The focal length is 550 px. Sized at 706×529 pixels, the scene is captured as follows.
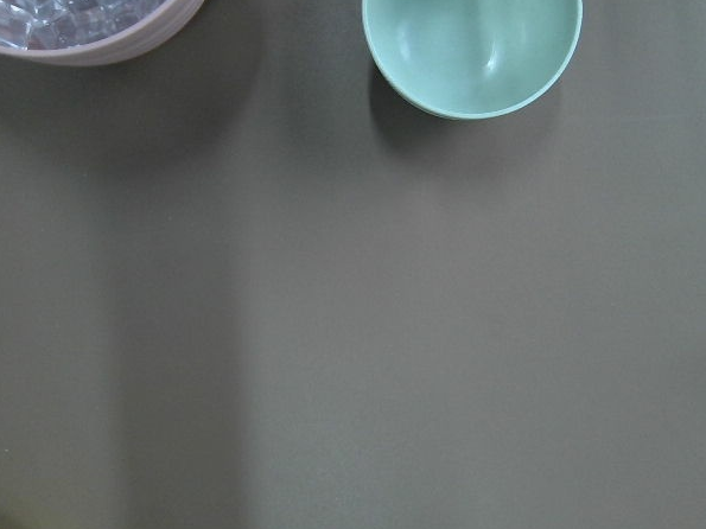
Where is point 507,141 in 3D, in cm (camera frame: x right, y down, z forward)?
(11.1, -8.8, 39.2)

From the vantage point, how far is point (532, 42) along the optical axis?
36.5cm

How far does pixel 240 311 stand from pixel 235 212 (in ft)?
0.23

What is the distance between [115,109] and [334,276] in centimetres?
19.3

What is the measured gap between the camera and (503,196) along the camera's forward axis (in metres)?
0.39

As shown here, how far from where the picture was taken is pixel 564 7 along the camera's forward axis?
1.126 feet

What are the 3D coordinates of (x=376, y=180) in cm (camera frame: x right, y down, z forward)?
(1.7, -6.0, 39.0)

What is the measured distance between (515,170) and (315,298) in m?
0.17

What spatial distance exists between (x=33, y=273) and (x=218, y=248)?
130 millimetres

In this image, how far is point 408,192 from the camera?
391 millimetres

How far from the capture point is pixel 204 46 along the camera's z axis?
38.5 cm

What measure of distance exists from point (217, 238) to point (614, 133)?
11.58 inches

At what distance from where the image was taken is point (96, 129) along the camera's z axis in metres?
0.39

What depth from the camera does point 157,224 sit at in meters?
0.39

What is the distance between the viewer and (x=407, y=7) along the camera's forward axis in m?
0.38

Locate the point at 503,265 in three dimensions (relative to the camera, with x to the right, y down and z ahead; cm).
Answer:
(10.8, 0.0, 39.4)

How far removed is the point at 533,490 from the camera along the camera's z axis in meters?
0.40

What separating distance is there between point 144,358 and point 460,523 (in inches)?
10.06
